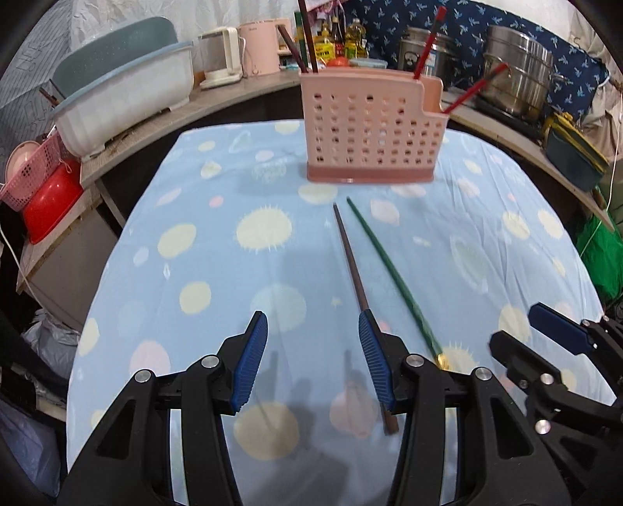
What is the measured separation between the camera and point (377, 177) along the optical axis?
30.0 centimetres

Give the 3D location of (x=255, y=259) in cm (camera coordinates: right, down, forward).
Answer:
(-5.6, 0.6, 23.1)

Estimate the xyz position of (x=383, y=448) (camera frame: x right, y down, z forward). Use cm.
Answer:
(5.0, 13.6, 12.0)

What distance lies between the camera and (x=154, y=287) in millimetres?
207

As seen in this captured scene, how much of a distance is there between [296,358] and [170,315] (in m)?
0.122

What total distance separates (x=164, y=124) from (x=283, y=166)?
31.8 cm

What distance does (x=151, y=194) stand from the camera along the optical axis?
0.306 m

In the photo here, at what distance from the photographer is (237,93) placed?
490 millimetres

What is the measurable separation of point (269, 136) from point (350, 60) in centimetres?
68.3

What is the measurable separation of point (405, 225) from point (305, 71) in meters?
0.222

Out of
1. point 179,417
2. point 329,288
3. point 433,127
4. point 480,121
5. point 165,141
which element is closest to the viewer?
point 179,417

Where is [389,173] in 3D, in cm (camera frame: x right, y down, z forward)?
(10.4, -10.6, 29.6)

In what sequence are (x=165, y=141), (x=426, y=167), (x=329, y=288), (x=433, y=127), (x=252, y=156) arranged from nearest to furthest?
(x=329, y=288)
(x=433, y=127)
(x=426, y=167)
(x=252, y=156)
(x=165, y=141)

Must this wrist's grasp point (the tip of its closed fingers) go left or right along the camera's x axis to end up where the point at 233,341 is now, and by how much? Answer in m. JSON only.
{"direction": "left", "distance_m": 0.032}

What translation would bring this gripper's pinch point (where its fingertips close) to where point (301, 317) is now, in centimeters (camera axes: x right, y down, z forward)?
(-0.8, 1.7, 6.1)

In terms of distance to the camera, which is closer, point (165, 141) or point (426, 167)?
point (426, 167)

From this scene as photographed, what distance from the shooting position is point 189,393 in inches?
2.30

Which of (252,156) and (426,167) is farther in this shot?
(252,156)

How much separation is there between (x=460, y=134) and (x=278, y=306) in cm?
49.7

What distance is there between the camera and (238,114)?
0.531 meters

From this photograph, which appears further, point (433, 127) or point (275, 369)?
point (433, 127)

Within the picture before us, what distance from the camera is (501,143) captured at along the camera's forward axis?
440 mm

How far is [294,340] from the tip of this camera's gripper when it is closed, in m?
0.060

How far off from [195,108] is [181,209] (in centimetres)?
33.1

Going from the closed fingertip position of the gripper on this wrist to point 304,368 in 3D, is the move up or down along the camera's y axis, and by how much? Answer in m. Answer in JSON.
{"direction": "down", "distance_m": 0.051}

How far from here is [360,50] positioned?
0.803 metres

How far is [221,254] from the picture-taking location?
0.234 meters
